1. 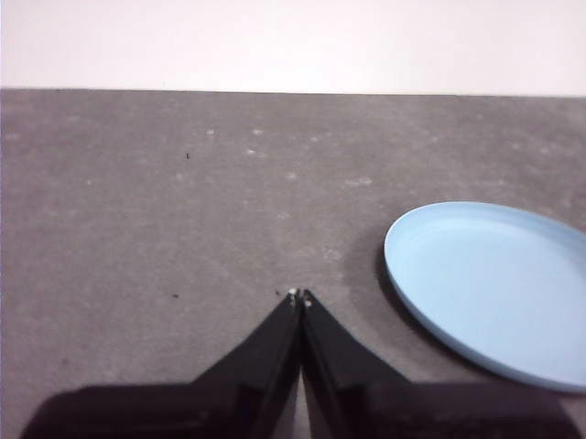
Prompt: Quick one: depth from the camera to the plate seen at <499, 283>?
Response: 33.6 centimeters.

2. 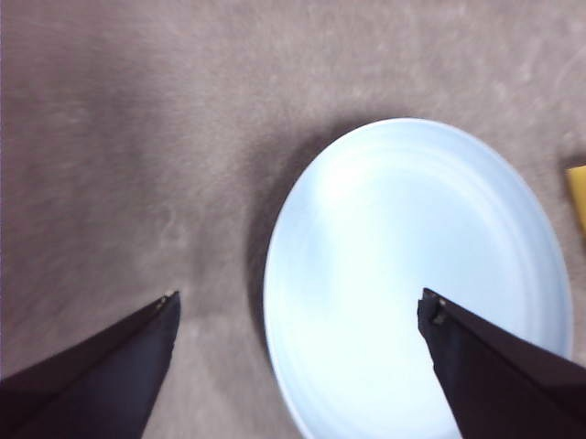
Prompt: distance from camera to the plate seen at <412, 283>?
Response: 25.1 centimeters.

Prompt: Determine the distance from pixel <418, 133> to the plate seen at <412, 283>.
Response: 9.4 centimeters.

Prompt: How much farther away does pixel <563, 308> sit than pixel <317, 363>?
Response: 4.7 centimeters.

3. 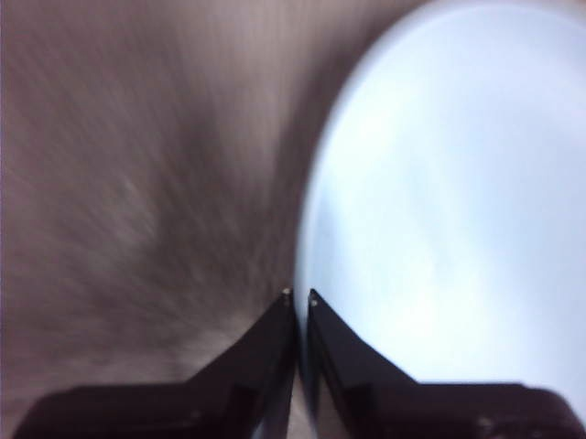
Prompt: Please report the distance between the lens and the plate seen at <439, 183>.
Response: 17.2 centimeters.

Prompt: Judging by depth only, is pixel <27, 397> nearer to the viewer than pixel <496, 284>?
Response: Yes.

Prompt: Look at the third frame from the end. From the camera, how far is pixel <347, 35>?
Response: 73.6 centimeters.

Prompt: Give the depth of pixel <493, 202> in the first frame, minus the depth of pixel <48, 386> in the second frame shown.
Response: 39.1 centimeters.

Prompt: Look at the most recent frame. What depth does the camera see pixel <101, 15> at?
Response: 14.9 centimeters.

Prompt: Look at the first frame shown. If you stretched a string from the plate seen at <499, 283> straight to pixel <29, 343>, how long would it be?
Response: 33.7 centimeters.

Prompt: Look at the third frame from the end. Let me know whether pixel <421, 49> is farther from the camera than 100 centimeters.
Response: No.

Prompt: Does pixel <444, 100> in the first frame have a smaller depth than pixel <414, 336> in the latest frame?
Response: No.

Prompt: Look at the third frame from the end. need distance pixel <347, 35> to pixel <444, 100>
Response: 22.7 centimeters.

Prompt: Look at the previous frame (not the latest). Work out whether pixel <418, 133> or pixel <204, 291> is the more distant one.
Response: Pixel <418, 133>.

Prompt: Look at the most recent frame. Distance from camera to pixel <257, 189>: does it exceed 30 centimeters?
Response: No.

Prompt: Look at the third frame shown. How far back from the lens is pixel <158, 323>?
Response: 14.6 centimeters.

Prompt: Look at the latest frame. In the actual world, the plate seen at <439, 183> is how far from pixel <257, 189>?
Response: 7.5 centimeters.

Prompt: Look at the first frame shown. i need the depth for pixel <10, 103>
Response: 60.6 centimeters.

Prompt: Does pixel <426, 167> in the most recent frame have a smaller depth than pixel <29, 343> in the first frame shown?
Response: Yes.

